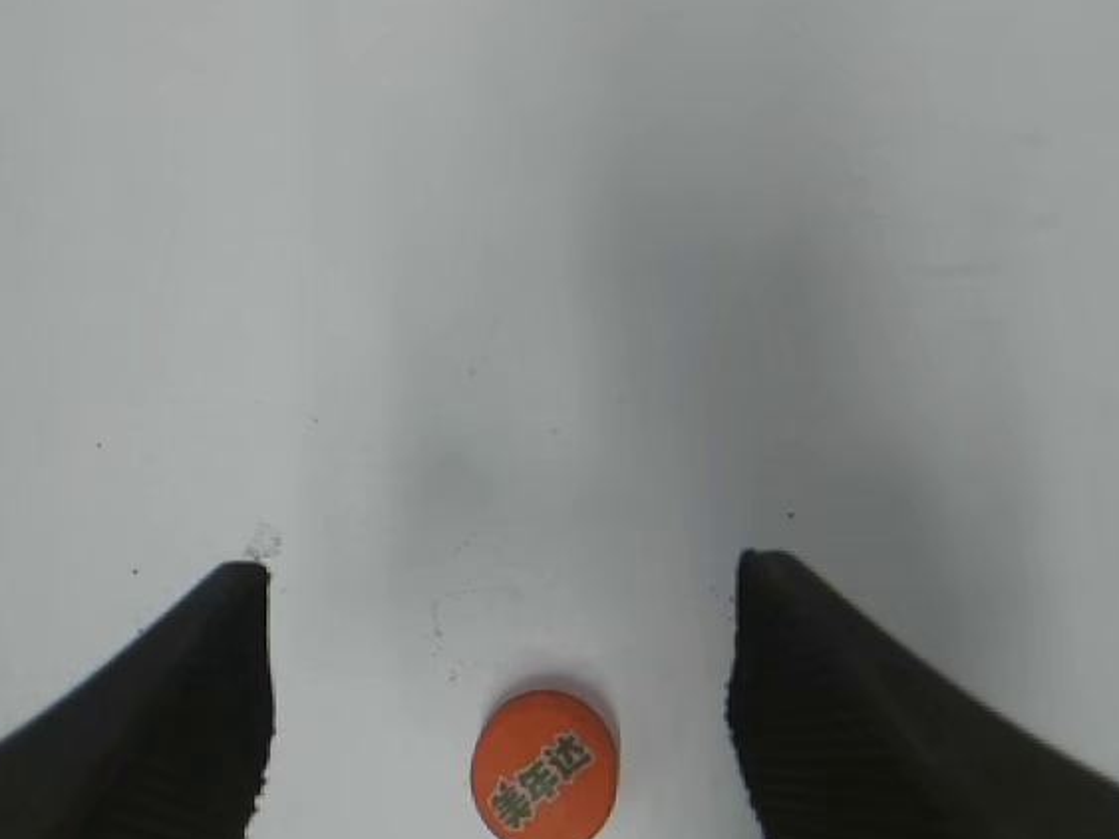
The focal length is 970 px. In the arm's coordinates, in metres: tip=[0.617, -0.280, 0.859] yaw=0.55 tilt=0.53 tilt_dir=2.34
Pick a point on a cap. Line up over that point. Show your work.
Cap: pixel (547, 768)
Going straight down, the gripper lands at: (542, 592)
Error right in the picture ≈ 0.002 m
Error up in the picture ≈ -0.029 m
Picture right, in the arm's axes = (cos(yaw), sin(yaw)) = (cos(0.55), sin(0.55)) = (0.853, 0.523)
Picture up, in the arm's axes = (-sin(yaw), cos(yaw)) = (-0.523, 0.853)
Move = error right * picture right + error up * picture up = 0.002 * (0.853, 0.523) + (-0.029) * (-0.523, 0.853) = (0.017, -0.024) m
Goal = tip + move = (0.617, -0.280) + (0.017, -0.024) = (0.634, -0.304) m
Distance to move = sqrt(0.017^2 + (-0.024)^2) = 0.029 m
Lined up already (within 0.02 m)? 0.029 >= 0.02, so no
